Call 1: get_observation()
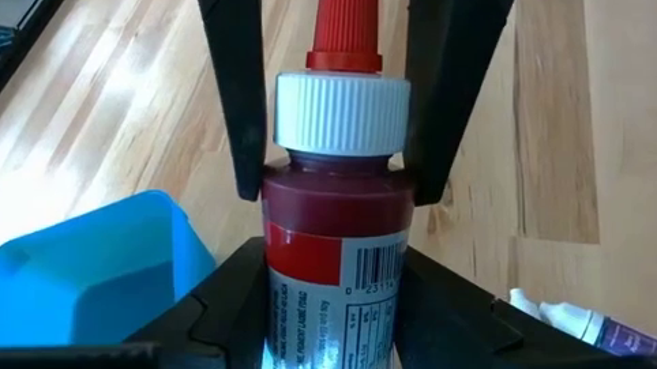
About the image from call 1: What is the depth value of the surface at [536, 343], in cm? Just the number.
6.3
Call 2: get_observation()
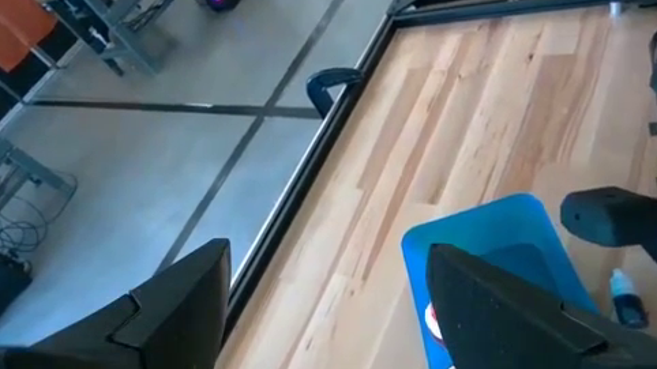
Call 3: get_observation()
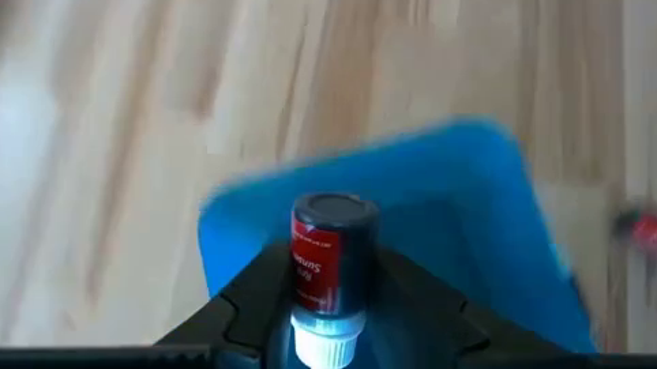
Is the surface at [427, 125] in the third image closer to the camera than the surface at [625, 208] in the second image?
yes
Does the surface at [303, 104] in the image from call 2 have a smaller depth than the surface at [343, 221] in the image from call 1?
no
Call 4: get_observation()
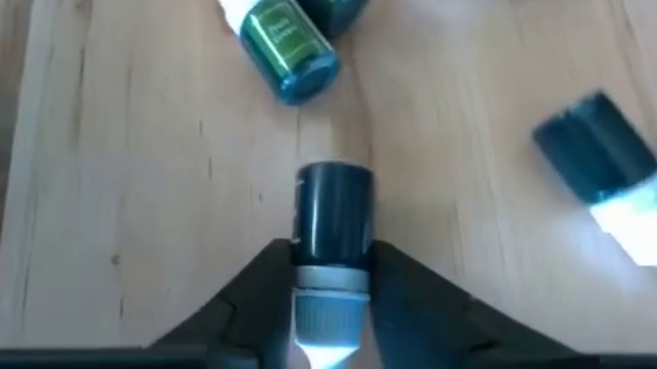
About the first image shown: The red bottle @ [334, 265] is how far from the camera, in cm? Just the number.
8.8
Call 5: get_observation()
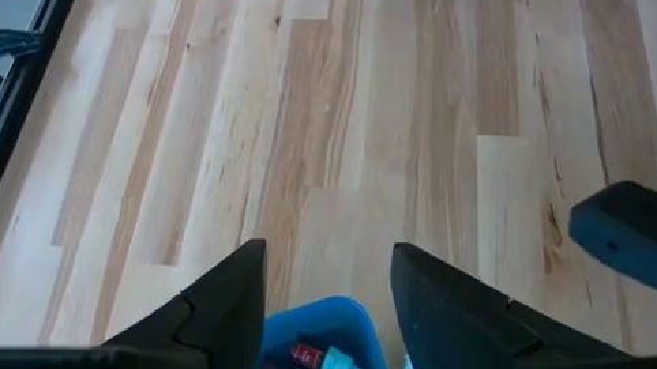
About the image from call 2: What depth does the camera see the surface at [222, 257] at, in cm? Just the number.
9.5
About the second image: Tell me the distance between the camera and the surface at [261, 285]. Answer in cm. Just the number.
56.7
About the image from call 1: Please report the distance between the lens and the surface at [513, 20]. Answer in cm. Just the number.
34.1
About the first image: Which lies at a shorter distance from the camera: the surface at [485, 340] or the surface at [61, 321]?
surface at [485, 340]
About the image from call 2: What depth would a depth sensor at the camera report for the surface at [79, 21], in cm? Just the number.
311.1
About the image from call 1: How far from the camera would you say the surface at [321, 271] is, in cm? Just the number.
8.8
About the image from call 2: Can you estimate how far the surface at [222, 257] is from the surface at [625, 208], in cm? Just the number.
30.7
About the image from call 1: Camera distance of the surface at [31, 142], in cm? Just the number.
40.3
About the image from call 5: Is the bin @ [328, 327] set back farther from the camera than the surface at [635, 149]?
no
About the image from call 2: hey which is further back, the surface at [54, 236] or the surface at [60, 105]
surface at [60, 105]
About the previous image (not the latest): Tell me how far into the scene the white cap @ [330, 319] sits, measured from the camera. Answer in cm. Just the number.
9.3
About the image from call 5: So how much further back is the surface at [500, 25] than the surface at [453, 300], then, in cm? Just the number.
31.7
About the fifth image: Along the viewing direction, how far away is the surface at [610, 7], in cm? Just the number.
39.1
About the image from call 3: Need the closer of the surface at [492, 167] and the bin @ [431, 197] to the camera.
surface at [492, 167]
